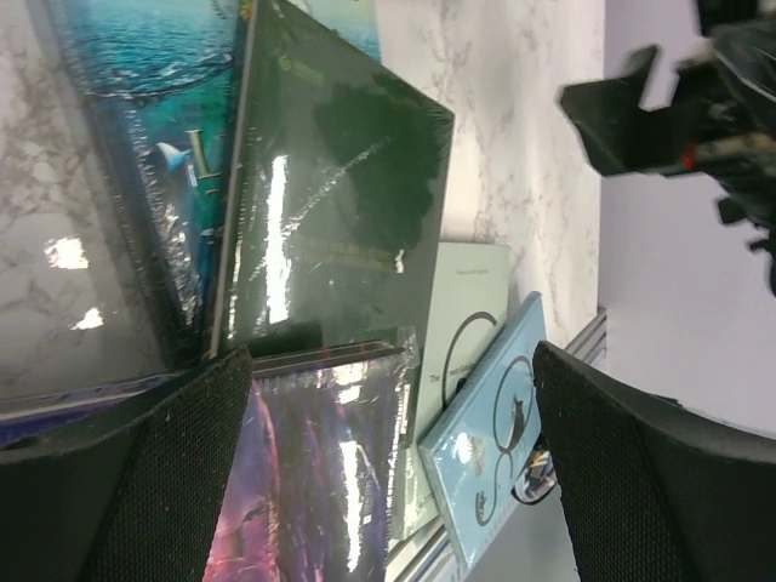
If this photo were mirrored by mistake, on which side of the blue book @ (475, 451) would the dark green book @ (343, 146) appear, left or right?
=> Right.
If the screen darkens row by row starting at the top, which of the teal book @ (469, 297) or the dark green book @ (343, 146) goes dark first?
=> The dark green book.
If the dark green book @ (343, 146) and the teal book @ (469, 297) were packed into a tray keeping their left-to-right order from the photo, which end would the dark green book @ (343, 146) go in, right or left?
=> Left.
